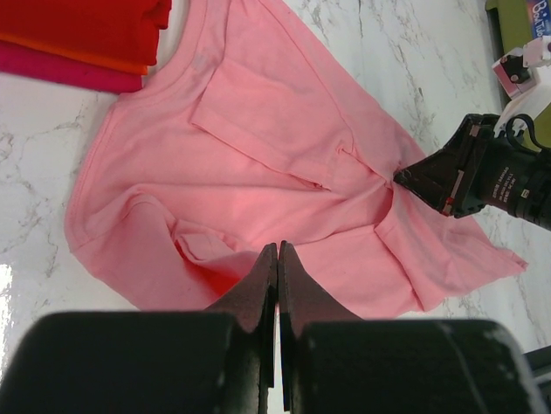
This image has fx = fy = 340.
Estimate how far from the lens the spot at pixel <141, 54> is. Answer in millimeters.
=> It's about 234 mm away.
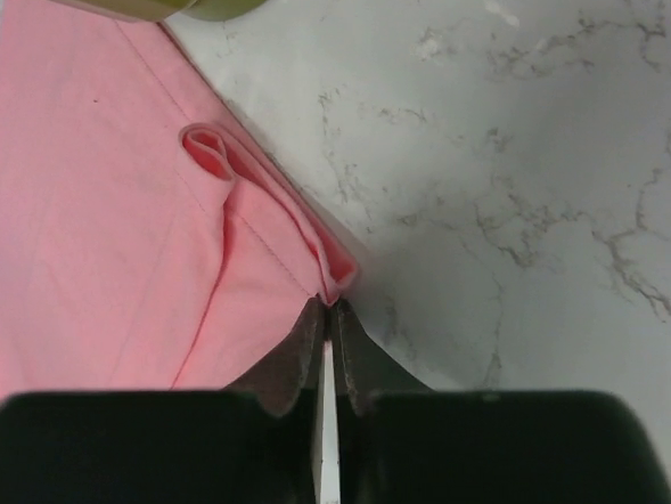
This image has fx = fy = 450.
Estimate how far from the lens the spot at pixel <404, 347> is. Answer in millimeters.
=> It's about 140 mm away.
